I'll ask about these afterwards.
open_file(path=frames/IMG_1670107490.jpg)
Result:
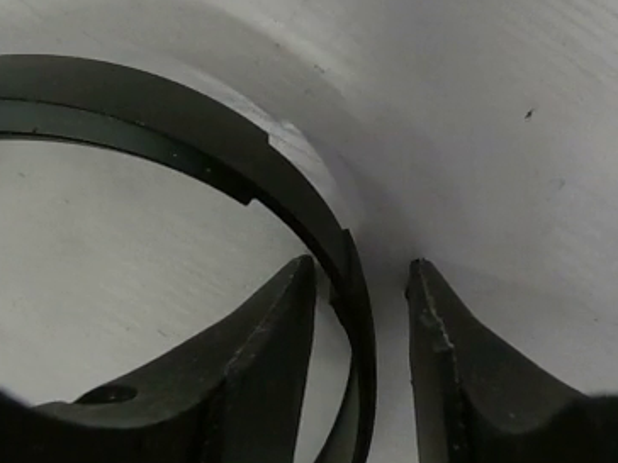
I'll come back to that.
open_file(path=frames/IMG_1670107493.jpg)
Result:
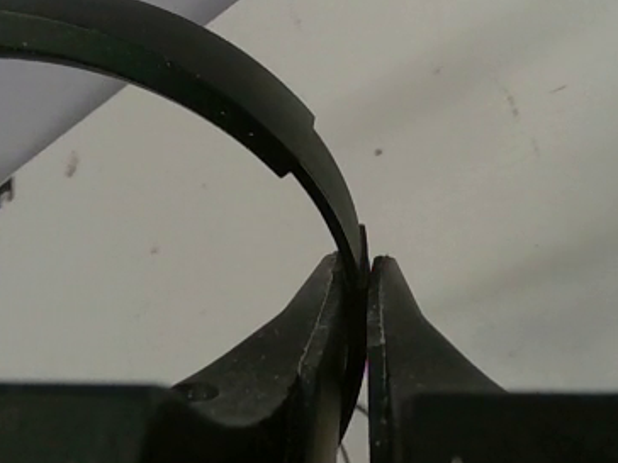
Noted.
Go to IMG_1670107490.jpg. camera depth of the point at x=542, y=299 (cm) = 14.4
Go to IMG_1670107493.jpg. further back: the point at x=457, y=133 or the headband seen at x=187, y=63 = point at x=457, y=133
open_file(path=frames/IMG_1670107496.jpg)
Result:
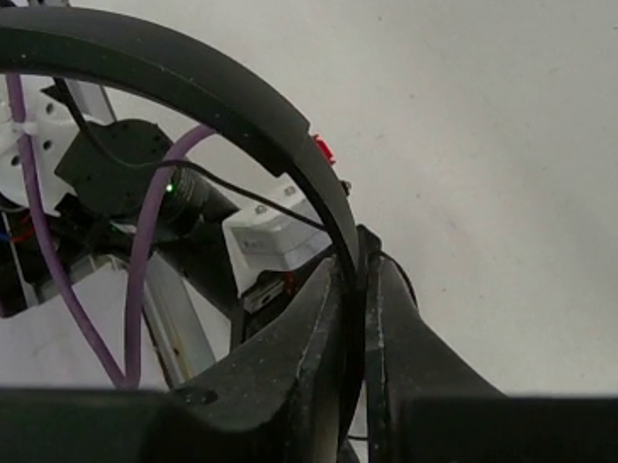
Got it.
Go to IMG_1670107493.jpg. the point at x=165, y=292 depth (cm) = 65.8
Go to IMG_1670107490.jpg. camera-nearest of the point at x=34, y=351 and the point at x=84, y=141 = point at x=84, y=141
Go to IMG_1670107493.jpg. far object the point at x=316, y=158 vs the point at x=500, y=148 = point at x=500, y=148
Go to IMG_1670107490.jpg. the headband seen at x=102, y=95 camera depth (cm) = 11.6
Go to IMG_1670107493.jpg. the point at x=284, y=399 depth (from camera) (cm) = 7.2
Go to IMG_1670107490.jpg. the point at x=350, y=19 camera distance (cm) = 12.8
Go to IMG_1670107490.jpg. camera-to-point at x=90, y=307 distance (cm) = 17.1
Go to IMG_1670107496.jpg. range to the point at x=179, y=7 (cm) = 70.7
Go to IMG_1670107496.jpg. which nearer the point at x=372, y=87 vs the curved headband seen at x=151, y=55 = curved headband seen at x=151, y=55
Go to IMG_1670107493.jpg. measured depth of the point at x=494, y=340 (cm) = 40.6
